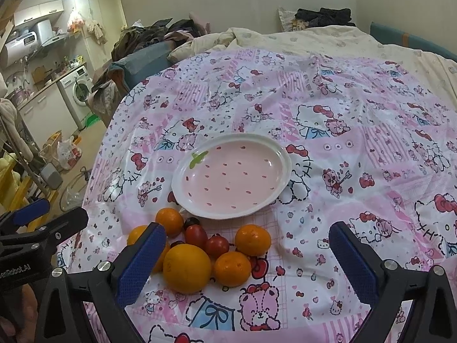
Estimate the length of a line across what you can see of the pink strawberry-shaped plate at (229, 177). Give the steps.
Actual size ~ 19.7 cm
Edge pixels: (179, 204), (284, 149)
Size in pixels = sqrt((284 - 179)**2 + (204 - 149)**2) = 119 px
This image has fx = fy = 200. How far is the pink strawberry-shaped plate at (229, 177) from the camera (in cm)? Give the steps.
Distance from the camera = focal length * actual size / size in pixels = 200 * 19.7 / 119 = 33.1 cm
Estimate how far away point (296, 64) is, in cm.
57.5
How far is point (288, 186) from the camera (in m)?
0.304
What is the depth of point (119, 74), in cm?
47.4
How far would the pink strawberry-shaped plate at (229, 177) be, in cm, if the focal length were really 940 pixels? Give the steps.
Distance from the camera = focal length * actual size / size in pixels = 940 * 19.7 / 119 = 155.6 cm
